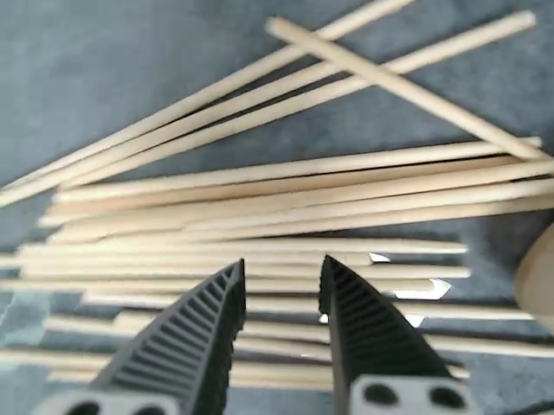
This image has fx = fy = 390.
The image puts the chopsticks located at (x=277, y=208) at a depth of 166 mm.
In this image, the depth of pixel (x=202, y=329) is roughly 96 mm.
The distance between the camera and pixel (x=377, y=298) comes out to 108 mm.
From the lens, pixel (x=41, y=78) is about 167 mm away.
